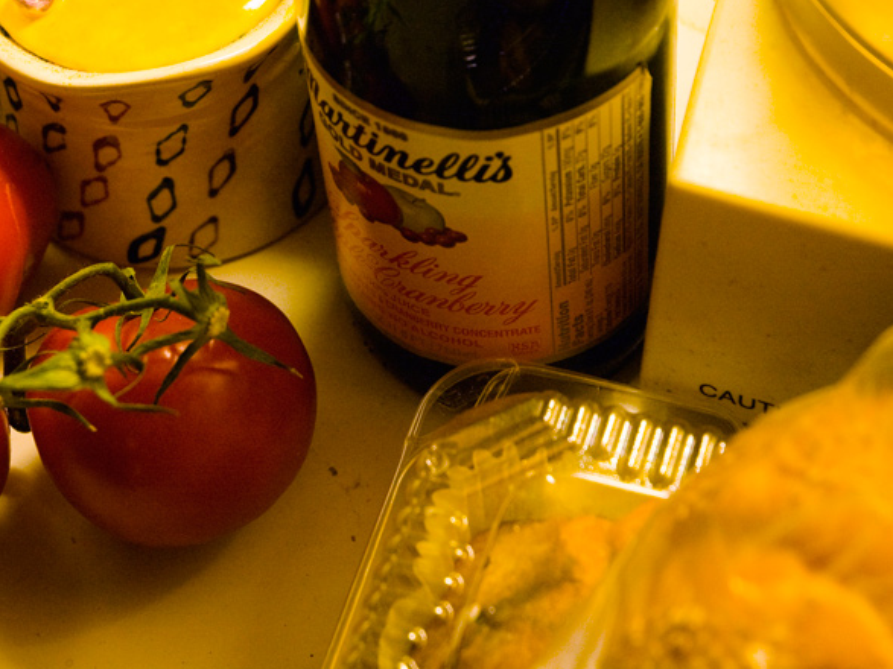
> check: width of the nutrition facts panel < 0.013 meters? (yes/no)
no
> Determine the physical width of the tomato on the vine seen at (193, 438). Reply in plain English.
From the image, the width of the tomato on the vine seen at (193, 438) is estimated at 0.067 meters.
> What distance is the nutrition facts panel from the camera at? Reply in plain English.
The scene depth at the nutrition facts panel is 0.437 meters.
> Distance of the tomato on the vine seen at (193, 438) from the lens? Reply in plain English.
From where the picture was taken, the tomato on the vine seen at (193, 438) is about 0.432 meters away.
